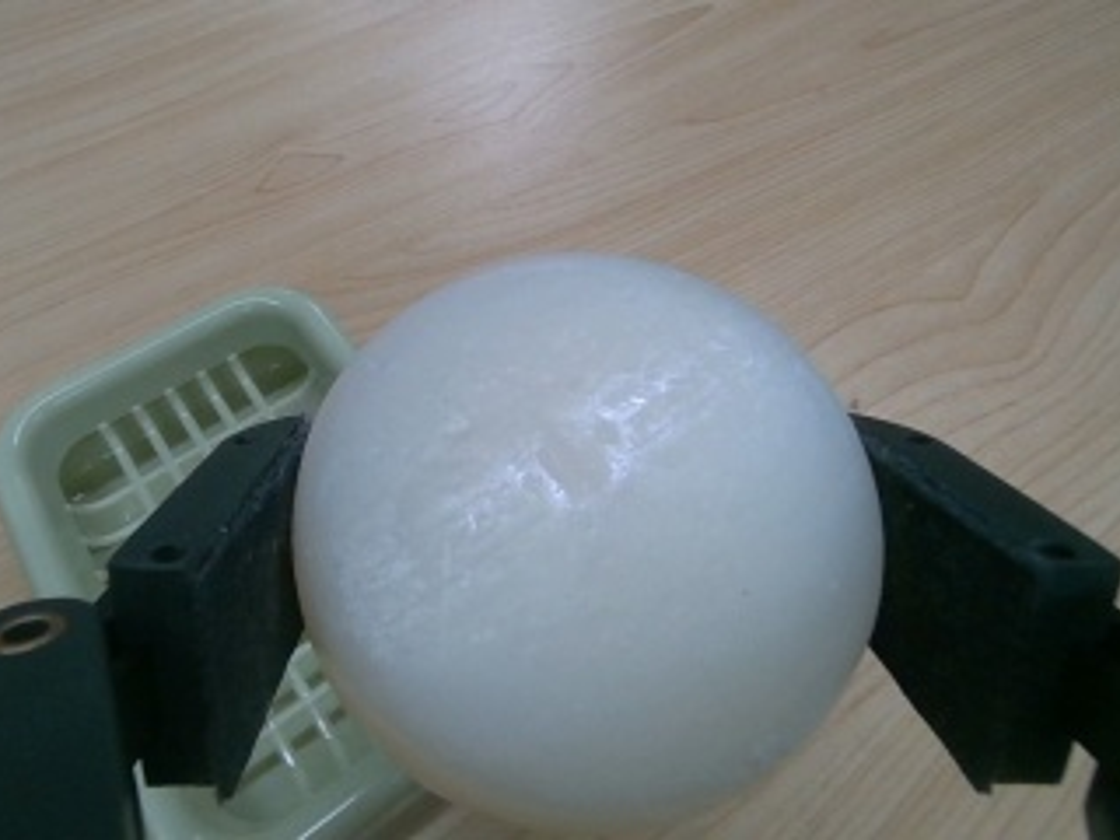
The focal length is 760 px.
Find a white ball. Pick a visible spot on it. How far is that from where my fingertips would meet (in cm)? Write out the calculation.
Where the fingertips would meet: pixel (558, 470), depth ≈ 11.4 cm
White ball: pixel (589, 516), depth ≈ 7.0 cm
Ahead = object depth - fingertip depth = 7.0 - 11.4 = -4.4 cm
Right of the fingertips ≈ -0.1 cm
Down from the fingertips ≈ 0.1 cm
Distance = √(ahead² + right² + down²) = √((-4.4)² + (-0.1)² + 0.1²) = 4.4 cm
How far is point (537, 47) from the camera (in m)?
0.298
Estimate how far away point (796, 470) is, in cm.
7.3
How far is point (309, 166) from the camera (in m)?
0.262
